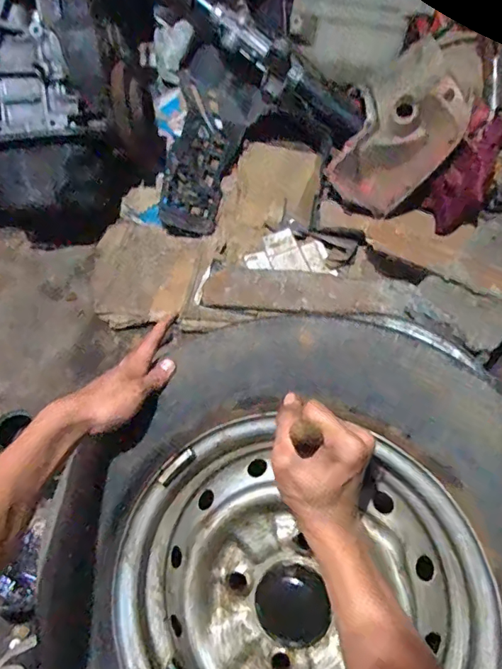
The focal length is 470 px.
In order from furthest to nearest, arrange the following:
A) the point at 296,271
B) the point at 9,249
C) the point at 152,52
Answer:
the point at 152,52
the point at 9,249
the point at 296,271

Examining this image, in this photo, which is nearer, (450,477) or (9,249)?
(450,477)

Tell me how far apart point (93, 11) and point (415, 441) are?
2.893ft

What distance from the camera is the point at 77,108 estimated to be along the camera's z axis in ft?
2.676

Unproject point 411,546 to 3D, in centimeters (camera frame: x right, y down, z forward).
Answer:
(15.1, 19.9, 44.5)

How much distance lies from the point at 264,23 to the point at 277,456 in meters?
1.087

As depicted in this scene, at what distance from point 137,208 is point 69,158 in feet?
0.580

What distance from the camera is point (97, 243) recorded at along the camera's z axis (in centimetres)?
100.9

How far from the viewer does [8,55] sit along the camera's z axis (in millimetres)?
808

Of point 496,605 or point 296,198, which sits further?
point 296,198

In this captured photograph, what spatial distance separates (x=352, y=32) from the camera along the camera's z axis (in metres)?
1.021

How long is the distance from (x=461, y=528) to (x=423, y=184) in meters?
0.714

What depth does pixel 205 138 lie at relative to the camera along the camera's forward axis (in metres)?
1.016

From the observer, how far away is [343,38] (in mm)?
1030

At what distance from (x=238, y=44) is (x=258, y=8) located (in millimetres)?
151

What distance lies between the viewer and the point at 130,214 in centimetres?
102.8

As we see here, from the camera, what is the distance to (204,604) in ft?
1.547

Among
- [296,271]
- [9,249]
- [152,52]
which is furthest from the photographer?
[152,52]

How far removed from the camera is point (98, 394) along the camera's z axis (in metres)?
0.433

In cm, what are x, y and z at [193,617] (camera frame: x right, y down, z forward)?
(-5.7, 28.0, 46.6)

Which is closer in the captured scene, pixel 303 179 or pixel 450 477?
pixel 450 477

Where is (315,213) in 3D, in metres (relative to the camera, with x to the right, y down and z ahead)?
(0.137, -0.257, 1.004)

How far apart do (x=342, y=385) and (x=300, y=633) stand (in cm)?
24.1
